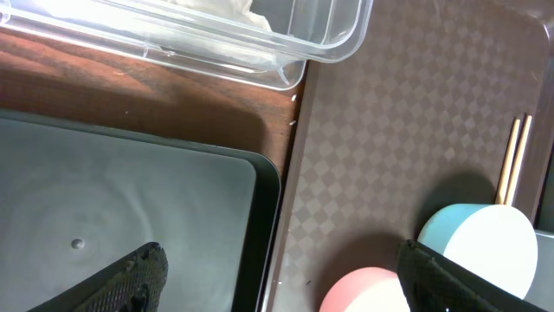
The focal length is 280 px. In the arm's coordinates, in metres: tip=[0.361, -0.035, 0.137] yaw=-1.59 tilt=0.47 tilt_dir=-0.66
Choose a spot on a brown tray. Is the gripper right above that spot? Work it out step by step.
Brown tray: at (372, 147)
Where the gripper would land: (227, 183)
Gap right in the image ≈ 0.136 m
Gap up in the image ≈ 0.029 m
Image right, in the arm's axes = (cos(yaw), sin(yaw)) = (cos(-1.59), sin(-1.59)) = (-0.019, -1.000)
Image up, in the arm's axes = (-sin(yaw), cos(yaw)) = (1.000, -0.019)
Move = gap right × image right + gap up × image up = 0.136 × (-0.019, -1.000) + 0.029 × (1.000, -0.019) = (0.026, -0.137) m
Target = tip + move = (0.361, -0.035) + (0.026, -0.137) = (0.387, -0.172) m
Length of the move = √(0.026² + (-0.137)²) = 0.139 m
Lined up (within 0.02 m)? 0.139 ≥ 0.02, so no
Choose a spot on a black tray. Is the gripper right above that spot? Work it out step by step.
Black tray: at (104, 199)
Where the gripper would land: (227, 183)
Gap right in the image ≈ -0.091 m
Gap up in the image ≈ -0.010 m
Image right, in the arm's axes = (cos(yaw), sin(yaw)) = (cos(-1.59), sin(-1.59)) = (-0.019, -1.000)
Image up, in the arm's axes = (-sin(yaw), cos(yaw)) = (1.000, -0.019)
Move = gap right × image right + gap up × image up = -0.091 × (-0.019, -1.000) + (-0.010) × (1.000, -0.019) = (-0.008, 0.091) m
Target = tip + move = (0.361, -0.035) + (-0.008, 0.091) = (0.353, 0.056) m
Length of the move = √((-0.008)² + 0.091²) = 0.091 m
Lined up (within 0.02 m)? 0.091 ≥ 0.02, so no
